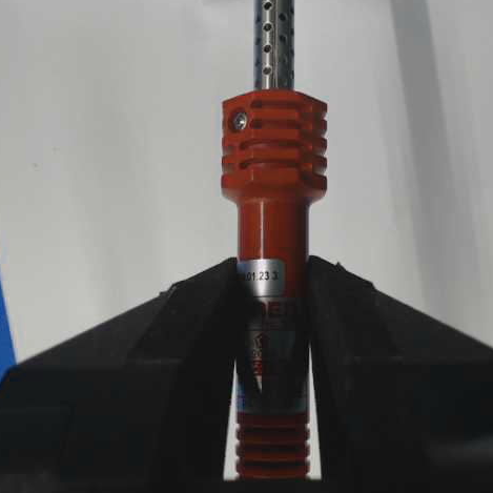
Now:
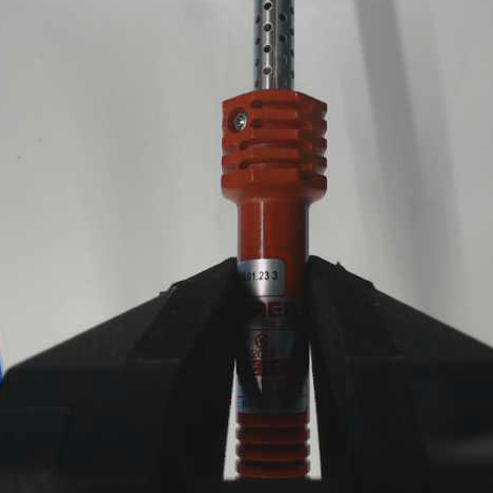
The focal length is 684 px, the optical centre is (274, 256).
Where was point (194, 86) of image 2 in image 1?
[198, 96]
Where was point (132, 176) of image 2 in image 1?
[141, 180]
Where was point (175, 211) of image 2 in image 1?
[181, 213]
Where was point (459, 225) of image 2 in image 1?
[449, 223]
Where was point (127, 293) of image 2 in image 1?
[136, 292]
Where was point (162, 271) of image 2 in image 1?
[169, 270]
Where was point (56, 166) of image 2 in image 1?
[69, 172]
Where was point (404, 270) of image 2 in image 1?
[397, 266]
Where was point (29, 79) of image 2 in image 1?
[44, 91]
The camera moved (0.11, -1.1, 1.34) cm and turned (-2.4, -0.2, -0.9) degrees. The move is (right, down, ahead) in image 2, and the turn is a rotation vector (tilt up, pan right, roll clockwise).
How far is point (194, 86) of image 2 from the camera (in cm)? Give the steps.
Same point in image 1: (198, 96)
Lens distortion: small
With the camera's turn undone = (198, 96) rotated by (2.4, 0.2, 0.9) degrees = (202, 64)
Disparity in y = 64 - 86 = -22 px
Pixels from centre = 64 - 256 = -192 px
Depth = (focal length · move down - pixels from centre · move ahead) / disparity = (684 · (-1.1) - (-192) · 1.34) / (-22) = (-752.4 - (-257.28)) / (-22) = -495.12 / (-22) = 22.5 cm
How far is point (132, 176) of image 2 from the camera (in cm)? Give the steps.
Same point in image 1: (141, 180)
Lens distortion: small
With the camera's turn undone = (141, 180) rotated by (2.4, 0.2, 0.9) degrees = (144, 149)
Disparity in y = 149 - 176 = -27 px
Pixels from centre = 149 - 256 = -107 px
Depth = (focal length · move down - pixels from centre · move ahead) / disparity = (684 · (-1.1) - (-107) · 1.34) / (-27) = (-752.4 - (-143.38)) / (-27) = -609.02 / (-27) = 22.6 cm
